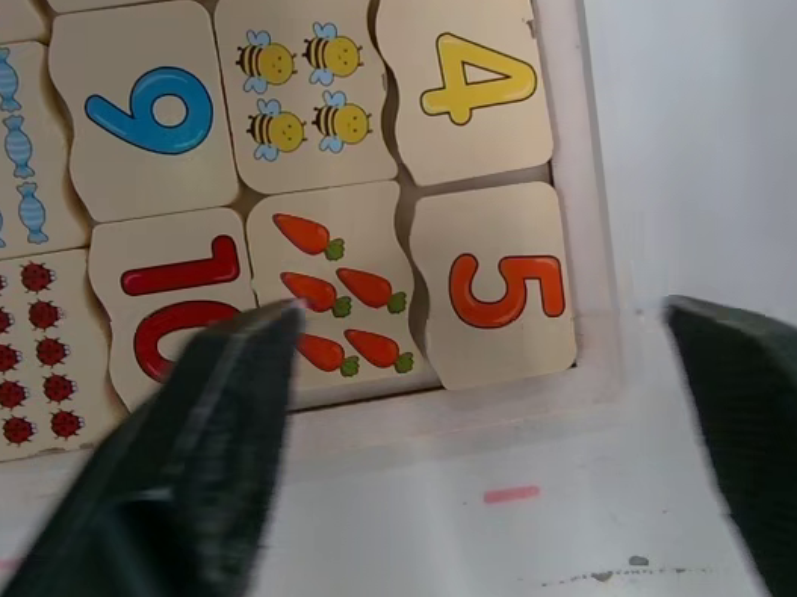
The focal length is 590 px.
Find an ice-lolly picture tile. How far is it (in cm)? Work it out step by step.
Location: (135, 76)
Edge pixels: (124, 8), (158, 213)
Size in the image = sqrt((158 - 124)**2 + (213 - 8)**2) = 208 px
Real size ~ 3.5 cm
Depth = focal length * real size / size in the image = 590 * 3.5 / 208 = 9.9 cm
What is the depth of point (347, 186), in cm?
10.6
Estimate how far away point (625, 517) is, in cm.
12.3
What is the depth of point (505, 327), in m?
0.11
